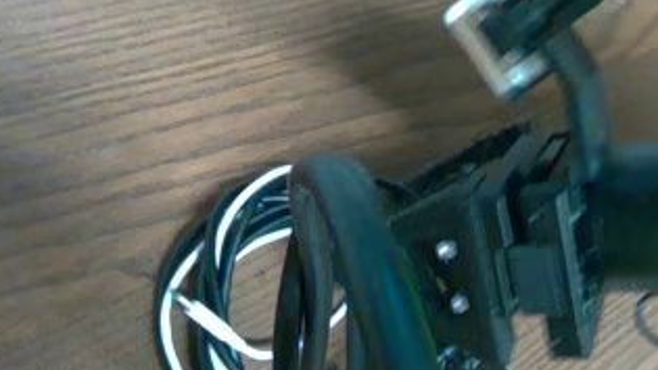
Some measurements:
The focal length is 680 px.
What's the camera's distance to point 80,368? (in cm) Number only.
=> 26.7
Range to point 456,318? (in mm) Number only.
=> 222
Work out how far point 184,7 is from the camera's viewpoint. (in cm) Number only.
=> 35.3
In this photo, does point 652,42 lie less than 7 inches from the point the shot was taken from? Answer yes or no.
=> no
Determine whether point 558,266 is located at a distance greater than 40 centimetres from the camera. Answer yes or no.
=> no
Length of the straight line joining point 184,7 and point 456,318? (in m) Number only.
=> 0.219
